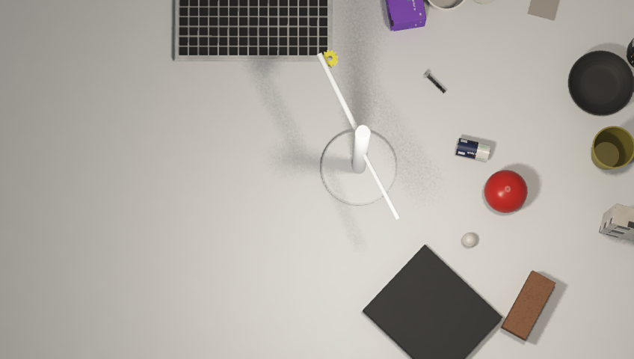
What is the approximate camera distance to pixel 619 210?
3.498 meters

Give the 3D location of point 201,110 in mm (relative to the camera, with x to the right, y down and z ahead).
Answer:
(-220, -132, 3698)

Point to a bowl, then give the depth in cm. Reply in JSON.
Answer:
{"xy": [601, 83], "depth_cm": 369.6}

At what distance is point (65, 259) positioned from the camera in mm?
3664

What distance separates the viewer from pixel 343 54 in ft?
12.173

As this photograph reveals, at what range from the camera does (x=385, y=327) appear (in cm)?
361.8

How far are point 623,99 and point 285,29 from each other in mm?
653

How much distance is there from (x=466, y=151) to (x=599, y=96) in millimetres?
278

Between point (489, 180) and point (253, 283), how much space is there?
482mm

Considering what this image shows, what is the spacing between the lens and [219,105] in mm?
3699

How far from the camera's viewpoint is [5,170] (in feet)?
12.094

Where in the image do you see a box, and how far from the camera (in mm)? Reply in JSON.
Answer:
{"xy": [431, 310], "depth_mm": 3621}

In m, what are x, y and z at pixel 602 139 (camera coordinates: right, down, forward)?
(0.537, -0.075, 3.656)

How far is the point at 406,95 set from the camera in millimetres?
3699

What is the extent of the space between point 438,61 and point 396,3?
0.147 meters

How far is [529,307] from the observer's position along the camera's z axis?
11.827 ft
